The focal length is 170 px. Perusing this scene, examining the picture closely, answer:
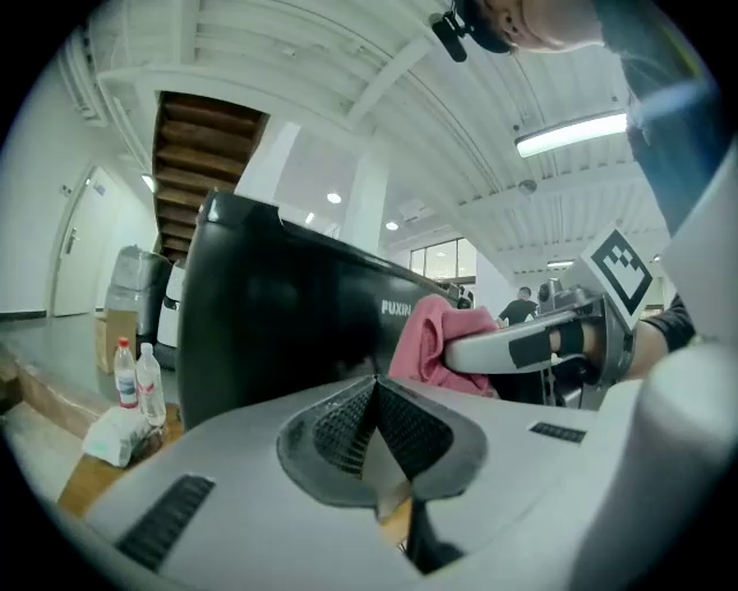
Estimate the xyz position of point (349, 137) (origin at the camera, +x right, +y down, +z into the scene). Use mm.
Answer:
(-221, -1434, 1316)

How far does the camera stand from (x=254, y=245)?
0.123 meters

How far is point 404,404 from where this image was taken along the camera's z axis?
7.9cm

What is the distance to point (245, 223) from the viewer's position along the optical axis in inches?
4.63

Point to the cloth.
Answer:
[421, 345]

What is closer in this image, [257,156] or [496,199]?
[257,156]

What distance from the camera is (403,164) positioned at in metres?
1.628

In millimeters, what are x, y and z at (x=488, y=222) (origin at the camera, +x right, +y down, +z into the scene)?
(2010, -1203, 2619)

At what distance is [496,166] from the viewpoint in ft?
4.998

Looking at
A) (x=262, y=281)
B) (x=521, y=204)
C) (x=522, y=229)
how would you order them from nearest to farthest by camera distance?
1. (x=262, y=281)
2. (x=521, y=204)
3. (x=522, y=229)

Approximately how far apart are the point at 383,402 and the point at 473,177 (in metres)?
2.598

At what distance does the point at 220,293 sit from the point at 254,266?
0.034 meters

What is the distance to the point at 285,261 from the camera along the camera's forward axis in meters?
0.138

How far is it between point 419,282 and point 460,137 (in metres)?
2.055

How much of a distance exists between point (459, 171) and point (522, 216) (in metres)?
1.455

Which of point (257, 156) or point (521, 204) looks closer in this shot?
point (257, 156)

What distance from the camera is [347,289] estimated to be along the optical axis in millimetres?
174

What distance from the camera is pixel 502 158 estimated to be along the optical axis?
54.68 inches
